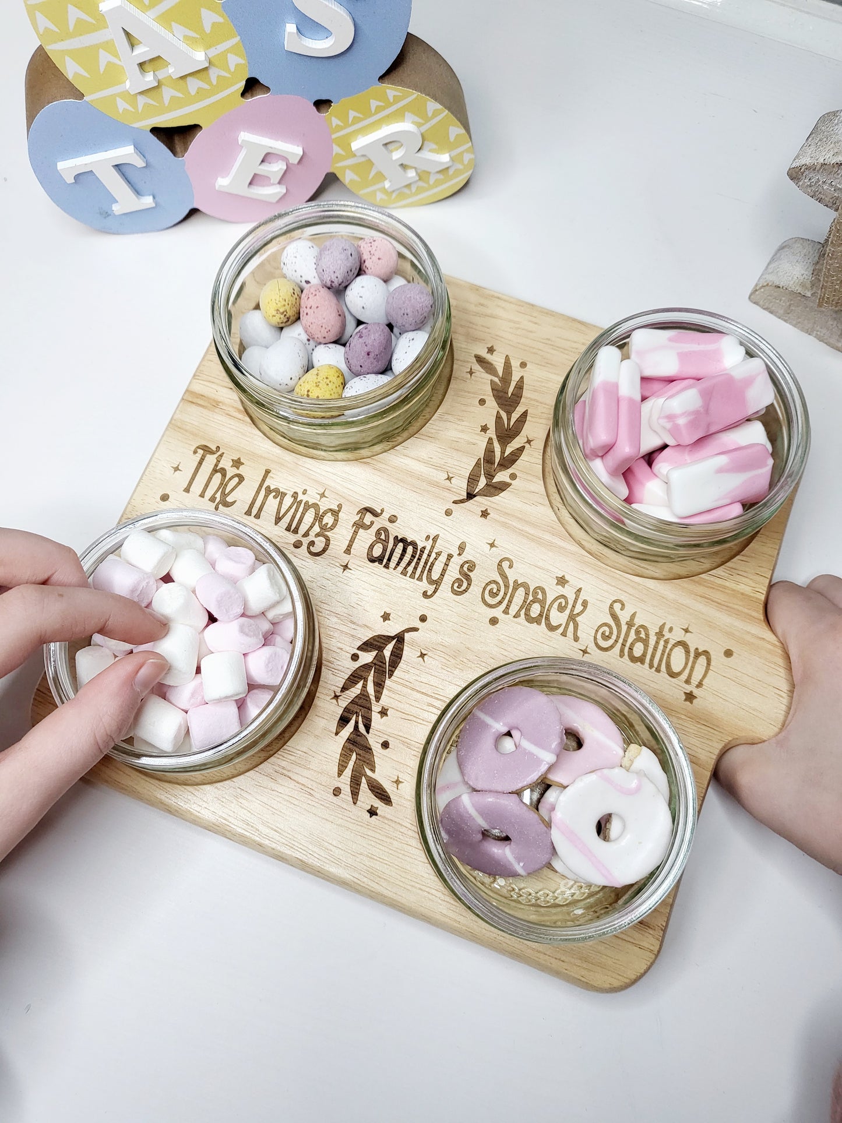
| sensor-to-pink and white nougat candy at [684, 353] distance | 43 cm |
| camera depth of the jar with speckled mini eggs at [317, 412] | 42 cm |
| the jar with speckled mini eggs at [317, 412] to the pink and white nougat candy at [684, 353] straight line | 14 cm |
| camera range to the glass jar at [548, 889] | 42 cm |
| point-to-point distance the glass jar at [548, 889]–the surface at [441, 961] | 5 cm |
